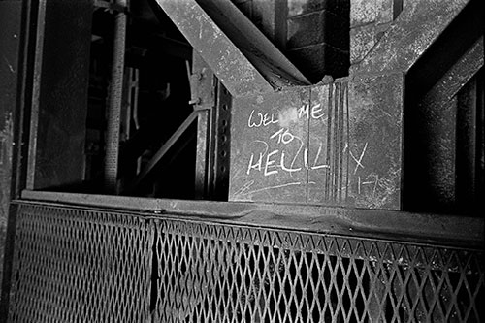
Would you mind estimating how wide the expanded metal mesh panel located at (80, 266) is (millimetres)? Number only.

620

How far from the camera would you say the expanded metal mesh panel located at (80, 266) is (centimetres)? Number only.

348.0

